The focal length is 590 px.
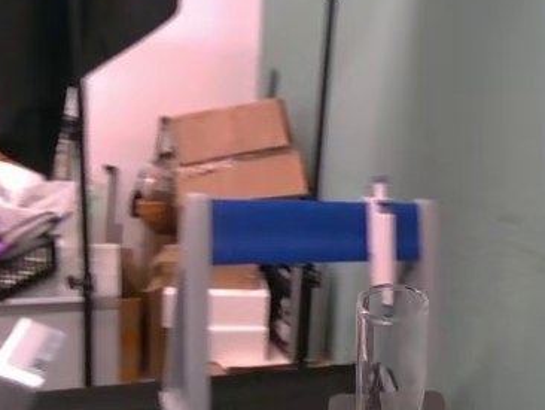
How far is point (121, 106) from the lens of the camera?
2767mm

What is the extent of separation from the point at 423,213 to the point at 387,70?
870 millimetres

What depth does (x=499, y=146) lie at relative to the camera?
3.455 ft

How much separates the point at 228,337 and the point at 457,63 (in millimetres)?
1081

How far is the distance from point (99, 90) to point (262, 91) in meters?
0.725

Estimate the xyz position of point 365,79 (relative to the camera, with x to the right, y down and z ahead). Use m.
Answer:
(0.262, -0.351, 1.625)

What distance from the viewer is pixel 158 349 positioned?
85.07 inches

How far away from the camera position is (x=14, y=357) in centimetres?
30.9

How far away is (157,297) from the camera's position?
1876 millimetres

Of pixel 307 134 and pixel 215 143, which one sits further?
pixel 307 134

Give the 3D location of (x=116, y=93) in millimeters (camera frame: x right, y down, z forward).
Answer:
(-690, -504, 2751)

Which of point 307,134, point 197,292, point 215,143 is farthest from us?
point 307,134

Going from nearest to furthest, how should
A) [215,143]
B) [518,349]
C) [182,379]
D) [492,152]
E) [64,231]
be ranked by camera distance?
[182,379]
[518,349]
[492,152]
[64,231]
[215,143]

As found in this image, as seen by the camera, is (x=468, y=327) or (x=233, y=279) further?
(x=233, y=279)

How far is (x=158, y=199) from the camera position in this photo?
2.263 m

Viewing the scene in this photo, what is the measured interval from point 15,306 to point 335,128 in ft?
3.359

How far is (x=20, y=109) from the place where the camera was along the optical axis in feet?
3.621

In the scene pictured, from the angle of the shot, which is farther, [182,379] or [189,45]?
[189,45]

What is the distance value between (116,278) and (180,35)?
1.655 m

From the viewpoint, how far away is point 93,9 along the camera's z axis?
1.212 metres

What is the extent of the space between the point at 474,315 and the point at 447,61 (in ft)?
1.767

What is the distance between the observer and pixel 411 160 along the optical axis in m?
1.376

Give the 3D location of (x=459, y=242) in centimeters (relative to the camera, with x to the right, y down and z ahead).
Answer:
(38.7, 7.7, 117.7)
